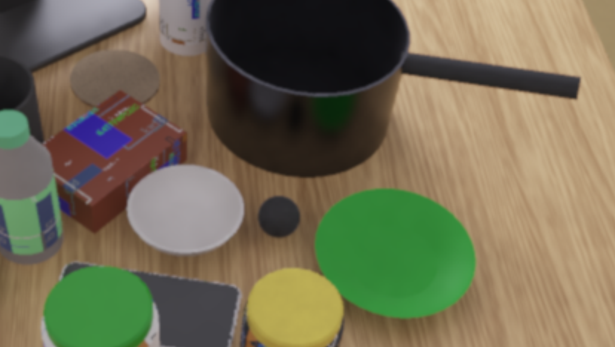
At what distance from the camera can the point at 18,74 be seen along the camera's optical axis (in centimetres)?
89.8

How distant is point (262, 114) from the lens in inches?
35.24

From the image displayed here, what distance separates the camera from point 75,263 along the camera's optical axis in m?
0.844

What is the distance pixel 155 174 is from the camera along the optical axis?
89.6 centimetres

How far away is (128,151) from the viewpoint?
0.894 metres

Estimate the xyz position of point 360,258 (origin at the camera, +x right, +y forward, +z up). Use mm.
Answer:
(50, 883, -80)

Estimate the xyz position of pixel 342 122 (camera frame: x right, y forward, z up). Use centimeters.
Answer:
(3.3, 89.8, 4.8)

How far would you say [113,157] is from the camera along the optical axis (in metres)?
0.887

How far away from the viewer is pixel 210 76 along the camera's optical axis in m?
0.936

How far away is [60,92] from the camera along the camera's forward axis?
995mm

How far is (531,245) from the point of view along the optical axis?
0.920 metres
